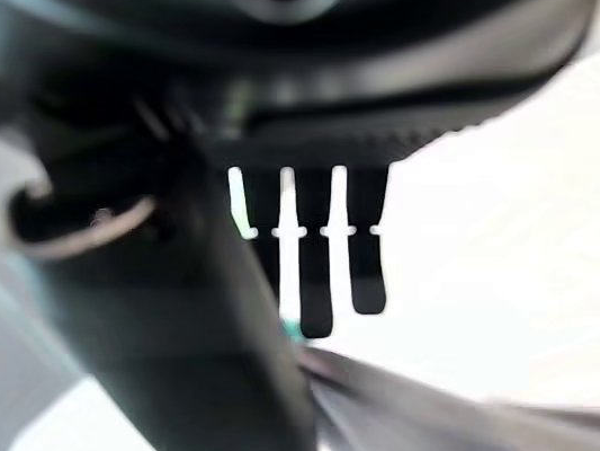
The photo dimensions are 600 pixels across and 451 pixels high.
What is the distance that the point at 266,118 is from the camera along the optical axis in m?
0.059

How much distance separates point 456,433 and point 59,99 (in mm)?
110

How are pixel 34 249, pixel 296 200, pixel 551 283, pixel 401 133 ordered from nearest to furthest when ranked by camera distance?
pixel 34 249
pixel 401 133
pixel 296 200
pixel 551 283

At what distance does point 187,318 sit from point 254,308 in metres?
0.013

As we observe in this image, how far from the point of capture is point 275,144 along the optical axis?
6.8cm

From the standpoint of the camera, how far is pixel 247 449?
69 mm

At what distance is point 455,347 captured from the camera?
37.4 centimetres

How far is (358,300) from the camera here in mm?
122

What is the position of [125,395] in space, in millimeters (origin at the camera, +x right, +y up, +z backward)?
(-31, -30, -61)

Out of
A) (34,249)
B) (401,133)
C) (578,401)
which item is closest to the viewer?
(34,249)

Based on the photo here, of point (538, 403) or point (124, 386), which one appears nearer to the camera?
point (124, 386)

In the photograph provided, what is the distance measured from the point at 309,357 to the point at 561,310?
36.1 centimetres

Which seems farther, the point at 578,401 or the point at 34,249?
the point at 578,401

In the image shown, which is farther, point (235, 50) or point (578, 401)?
point (578, 401)

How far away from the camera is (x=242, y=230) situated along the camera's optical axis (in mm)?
126

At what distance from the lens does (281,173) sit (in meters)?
0.121

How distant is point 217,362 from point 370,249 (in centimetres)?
7.6

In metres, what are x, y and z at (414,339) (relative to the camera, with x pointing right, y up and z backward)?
(0.147, -0.147, -0.425)

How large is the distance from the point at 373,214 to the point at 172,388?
90mm

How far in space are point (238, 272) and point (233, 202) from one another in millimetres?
64

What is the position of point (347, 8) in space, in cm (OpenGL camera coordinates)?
(0.6, 2.9, -4.7)

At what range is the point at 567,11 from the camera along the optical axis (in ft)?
0.170

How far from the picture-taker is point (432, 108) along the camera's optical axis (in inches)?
2.45
